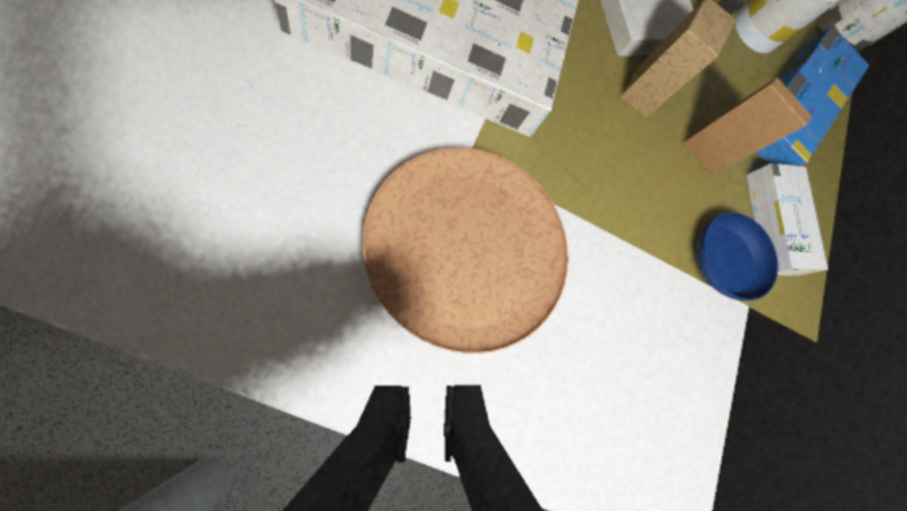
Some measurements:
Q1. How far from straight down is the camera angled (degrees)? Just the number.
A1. 20

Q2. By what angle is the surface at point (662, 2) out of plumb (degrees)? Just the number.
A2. 90

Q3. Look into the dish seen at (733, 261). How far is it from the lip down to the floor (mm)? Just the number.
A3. 15

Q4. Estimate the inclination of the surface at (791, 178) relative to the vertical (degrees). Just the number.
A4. 90

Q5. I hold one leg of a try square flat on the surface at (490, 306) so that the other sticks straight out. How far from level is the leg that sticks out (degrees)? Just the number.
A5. 90

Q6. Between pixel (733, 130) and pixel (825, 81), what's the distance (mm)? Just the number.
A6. 154

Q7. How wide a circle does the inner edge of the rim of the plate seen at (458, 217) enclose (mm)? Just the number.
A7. 138

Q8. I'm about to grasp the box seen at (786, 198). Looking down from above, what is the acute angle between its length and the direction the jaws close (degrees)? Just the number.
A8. 88

